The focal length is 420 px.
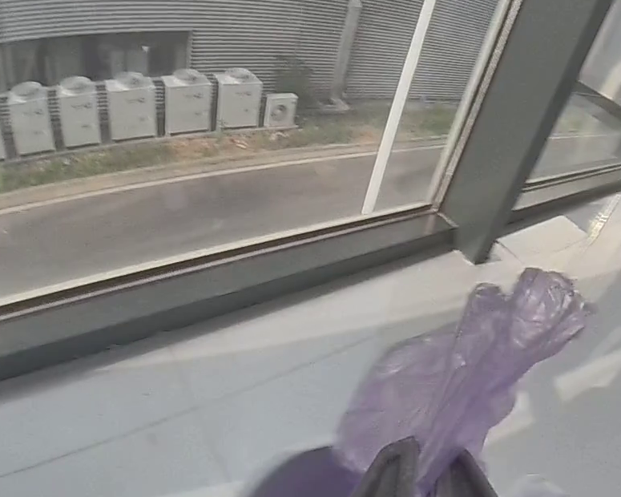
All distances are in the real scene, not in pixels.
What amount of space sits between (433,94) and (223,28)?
16.00 inches

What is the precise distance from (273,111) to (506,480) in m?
0.64

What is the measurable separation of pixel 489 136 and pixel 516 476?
612mm

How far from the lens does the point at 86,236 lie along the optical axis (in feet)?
1.90

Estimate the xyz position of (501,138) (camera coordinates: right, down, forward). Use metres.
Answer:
(0.359, -0.213, 0.727)

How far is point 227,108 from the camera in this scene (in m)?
0.56

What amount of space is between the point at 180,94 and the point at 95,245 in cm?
25.0

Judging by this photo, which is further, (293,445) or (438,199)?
(438,199)

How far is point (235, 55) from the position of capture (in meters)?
0.51

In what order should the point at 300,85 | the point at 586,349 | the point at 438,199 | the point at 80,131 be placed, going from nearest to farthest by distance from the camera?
the point at 80,131 → the point at 300,85 → the point at 586,349 → the point at 438,199

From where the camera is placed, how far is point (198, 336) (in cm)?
65.7

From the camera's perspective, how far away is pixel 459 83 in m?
0.72

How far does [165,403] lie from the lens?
56.8 cm

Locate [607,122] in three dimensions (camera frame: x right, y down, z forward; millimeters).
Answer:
(959, -422, 1110)

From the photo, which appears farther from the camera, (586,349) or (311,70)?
(586,349)

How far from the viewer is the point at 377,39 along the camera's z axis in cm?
58.7

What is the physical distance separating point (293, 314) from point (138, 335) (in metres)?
0.25

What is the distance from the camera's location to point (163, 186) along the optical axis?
0.59 metres

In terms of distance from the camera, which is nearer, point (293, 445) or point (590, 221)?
point (293, 445)

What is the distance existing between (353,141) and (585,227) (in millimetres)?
869

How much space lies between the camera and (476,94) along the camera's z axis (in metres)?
0.74

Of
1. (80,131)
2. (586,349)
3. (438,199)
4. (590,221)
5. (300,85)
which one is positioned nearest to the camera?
(80,131)

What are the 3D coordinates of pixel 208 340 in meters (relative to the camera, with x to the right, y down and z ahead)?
(-0.160, 0.141, 0.655)
